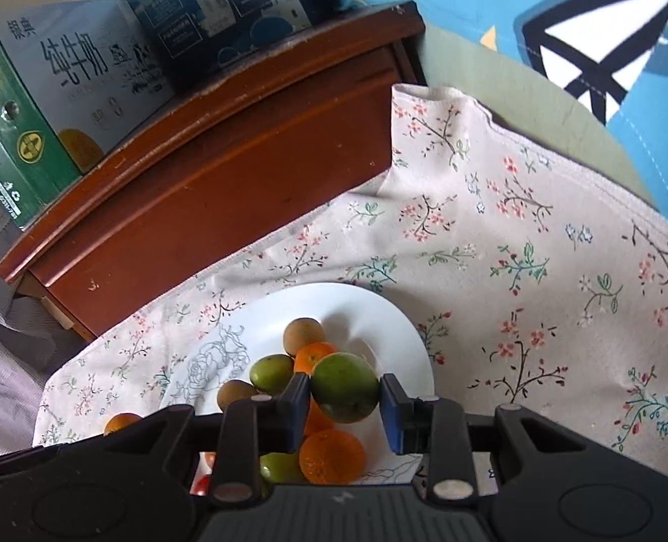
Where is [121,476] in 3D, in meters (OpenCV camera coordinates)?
(-0.039, 0.037, 0.053)

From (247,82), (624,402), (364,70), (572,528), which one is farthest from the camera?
(364,70)

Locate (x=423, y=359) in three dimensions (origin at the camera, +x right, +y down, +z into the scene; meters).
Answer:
(0.050, 0.050, 0.204)

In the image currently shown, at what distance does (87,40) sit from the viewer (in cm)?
30.0

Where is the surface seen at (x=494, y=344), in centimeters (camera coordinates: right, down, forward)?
(9.6, 4.3, 20.7)

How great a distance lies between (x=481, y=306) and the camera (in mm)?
229

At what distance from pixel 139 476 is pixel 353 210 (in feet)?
1.001

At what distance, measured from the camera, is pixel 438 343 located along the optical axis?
0.225 m

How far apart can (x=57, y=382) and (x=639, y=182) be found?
586mm

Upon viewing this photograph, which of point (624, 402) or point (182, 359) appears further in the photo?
point (182, 359)

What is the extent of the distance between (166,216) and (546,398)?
339 millimetres

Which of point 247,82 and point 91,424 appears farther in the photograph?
point 91,424

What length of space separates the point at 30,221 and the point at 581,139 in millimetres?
445

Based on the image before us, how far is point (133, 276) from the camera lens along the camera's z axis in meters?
0.358

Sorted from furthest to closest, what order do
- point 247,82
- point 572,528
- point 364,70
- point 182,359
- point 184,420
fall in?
point 182,359, point 364,70, point 247,82, point 184,420, point 572,528

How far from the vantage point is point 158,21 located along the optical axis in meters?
0.417

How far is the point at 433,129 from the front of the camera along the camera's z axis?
27.1 cm

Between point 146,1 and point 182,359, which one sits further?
point 146,1

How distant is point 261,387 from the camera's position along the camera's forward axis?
0.752 ft

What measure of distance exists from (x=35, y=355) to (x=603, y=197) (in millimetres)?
736

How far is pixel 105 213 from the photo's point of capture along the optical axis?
1.010ft

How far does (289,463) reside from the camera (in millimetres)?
179

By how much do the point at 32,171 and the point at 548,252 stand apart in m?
0.424
